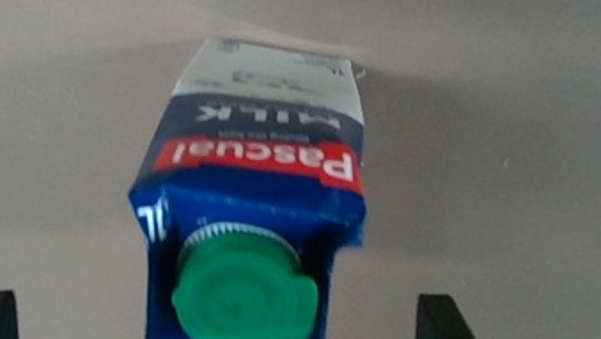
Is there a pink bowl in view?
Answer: No
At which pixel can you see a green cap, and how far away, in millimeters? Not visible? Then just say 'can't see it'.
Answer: [241, 293], 167 mm
